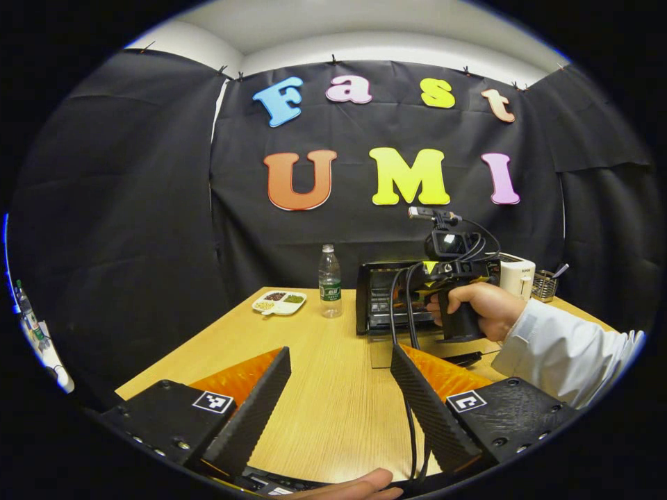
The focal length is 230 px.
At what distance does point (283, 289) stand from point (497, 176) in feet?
3.58

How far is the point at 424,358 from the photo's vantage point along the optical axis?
0.11 m

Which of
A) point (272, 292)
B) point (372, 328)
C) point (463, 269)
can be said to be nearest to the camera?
point (463, 269)

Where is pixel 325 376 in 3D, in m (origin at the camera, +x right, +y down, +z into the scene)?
(-0.016, 0.250, 0.329)

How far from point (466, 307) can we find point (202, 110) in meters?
1.21

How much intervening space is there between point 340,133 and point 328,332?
86.2 cm

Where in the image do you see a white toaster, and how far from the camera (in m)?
[518,276], 0.423 m

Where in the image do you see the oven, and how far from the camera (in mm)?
[381,302], 540 mm

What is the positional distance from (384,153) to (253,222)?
2.097 feet

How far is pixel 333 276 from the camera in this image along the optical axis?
0.57m

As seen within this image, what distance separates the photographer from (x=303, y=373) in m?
0.34

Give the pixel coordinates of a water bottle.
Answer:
(330,281)

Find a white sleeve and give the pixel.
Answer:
(561, 347)

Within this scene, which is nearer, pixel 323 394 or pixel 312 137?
pixel 323 394

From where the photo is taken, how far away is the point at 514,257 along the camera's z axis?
0.50 m

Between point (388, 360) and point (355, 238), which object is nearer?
point (388, 360)

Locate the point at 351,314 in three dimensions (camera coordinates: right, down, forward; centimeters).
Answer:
(4.7, 20.1, 58.0)

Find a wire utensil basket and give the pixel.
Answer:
(544,285)

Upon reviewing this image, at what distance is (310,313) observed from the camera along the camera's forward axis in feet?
1.95

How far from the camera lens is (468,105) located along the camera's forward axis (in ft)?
2.42

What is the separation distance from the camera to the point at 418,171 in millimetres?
837

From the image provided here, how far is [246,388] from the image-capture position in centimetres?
8.4

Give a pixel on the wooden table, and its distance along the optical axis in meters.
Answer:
[318, 410], 0.242 meters
